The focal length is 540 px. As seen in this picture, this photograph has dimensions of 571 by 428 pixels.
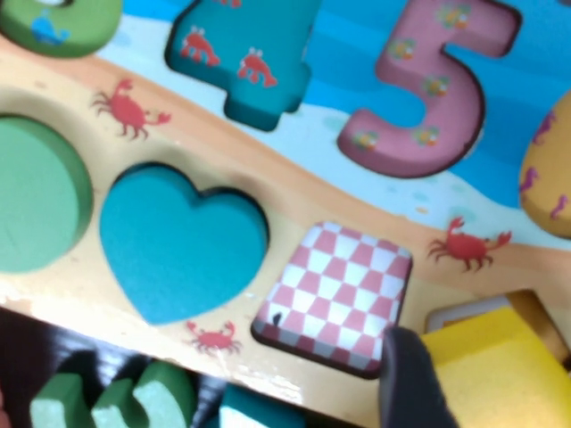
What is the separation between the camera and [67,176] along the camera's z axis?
9.8 centimetres

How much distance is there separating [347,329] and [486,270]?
1.19 inches

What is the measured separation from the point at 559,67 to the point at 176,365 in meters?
0.096

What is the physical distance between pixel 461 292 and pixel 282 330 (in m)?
0.037

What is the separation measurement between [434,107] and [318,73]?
22mm

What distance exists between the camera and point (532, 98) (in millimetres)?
96

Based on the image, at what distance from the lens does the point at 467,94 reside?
9.6 centimetres

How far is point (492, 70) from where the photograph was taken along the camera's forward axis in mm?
95

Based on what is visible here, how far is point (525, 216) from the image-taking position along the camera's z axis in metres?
0.102

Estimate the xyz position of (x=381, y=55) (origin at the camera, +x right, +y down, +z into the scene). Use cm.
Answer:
(1.8, -2.9, 9.5)

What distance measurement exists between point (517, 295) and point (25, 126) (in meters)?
0.098

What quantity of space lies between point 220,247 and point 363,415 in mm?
53

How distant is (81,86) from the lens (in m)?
0.098

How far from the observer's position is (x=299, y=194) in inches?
4.02

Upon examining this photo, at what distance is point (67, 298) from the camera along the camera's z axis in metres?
0.113

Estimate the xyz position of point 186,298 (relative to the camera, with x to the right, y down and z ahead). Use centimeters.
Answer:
(-1.8, 1.5, 10.4)

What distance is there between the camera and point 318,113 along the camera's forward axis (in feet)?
0.322

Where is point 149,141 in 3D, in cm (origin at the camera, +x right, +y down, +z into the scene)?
(-2.4, -1.5, 10.0)
